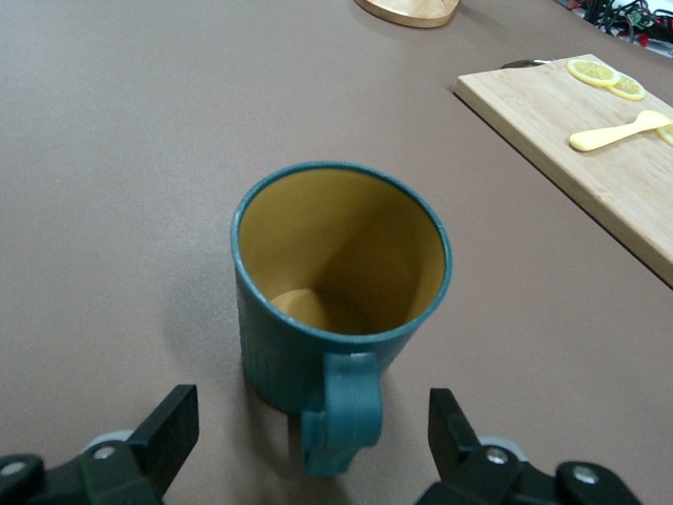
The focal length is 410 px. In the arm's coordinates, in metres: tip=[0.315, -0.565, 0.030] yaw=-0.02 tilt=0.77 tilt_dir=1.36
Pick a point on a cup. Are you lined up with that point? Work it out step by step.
Cup: pixel (342, 253)
Going straight down, the gripper lands at: (314, 411)
Gap right in the picture: about 0.012 m
Gap up in the picture: about 0.082 m
Picture right, in the arm's axes = (cos(yaw), sin(yaw)) = (cos(-0.02), sin(-0.02)) = (1.000, -0.020)
Picture up, in the arm's axes = (-sin(yaw), cos(yaw)) = (0.020, 1.000)
Move = gap right * picture right + gap up * picture up = 0.012 * (1.000, -0.020) + 0.082 * (0.020, 1.000) = (0.014, 0.082) m
Goal = tip + move = (0.315, -0.565) + (0.014, 0.082) = (0.329, -0.483) m
Length of the move = sqrt(0.014^2 + 0.082^2) = 0.083 m
Lined up (within 0.02 m)? 0.083 >= 0.02, so no
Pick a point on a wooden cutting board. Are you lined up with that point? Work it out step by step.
Wooden cutting board: pixel (536, 105)
Going straight down, the gripper lands at: (314, 411)
Gap right in the picture: about 0.218 m
Gap up in the picture: about 0.314 m
Picture right, in the arm's axes = (cos(yaw), sin(yaw)) = (cos(-0.02), sin(-0.02)) = (1.000, -0.020)
Picture up, in the arm's axes = (-sin(yaw), cos(yaw)) = (0.020, 1.000)
Move = gap right * picture right + gap up * picture up = 0.218 * (1.000, -0.020) + 0.314 * (0.020, 1.000) = (0.224, 0.310) m
Goal = tip + move = (0.315, -0.565) + (0.224, 0.310) = (0.539, -0.255) m
Length of the move = sqrt(0.224^2 + 0.310^2) = 0.382 m
Lined up (within 0.02 m)? 0.382 >= 0.02, so no
